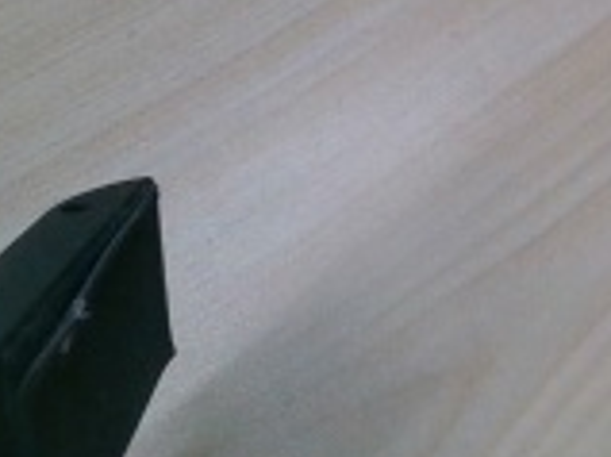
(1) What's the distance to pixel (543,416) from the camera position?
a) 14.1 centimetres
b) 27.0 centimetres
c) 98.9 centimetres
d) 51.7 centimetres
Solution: a) 14.1 centimetres
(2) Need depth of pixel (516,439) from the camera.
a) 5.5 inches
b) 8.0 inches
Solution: a) 5.5 inches
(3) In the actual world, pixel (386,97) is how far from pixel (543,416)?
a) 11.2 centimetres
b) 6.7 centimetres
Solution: b) 6.7 centimetres
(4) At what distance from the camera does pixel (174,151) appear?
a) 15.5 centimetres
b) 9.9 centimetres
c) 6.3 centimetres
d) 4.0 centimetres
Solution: a) 15.5 centimetres
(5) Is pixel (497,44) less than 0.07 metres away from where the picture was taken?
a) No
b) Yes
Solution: a) No
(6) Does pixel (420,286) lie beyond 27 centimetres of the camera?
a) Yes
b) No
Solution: b) No
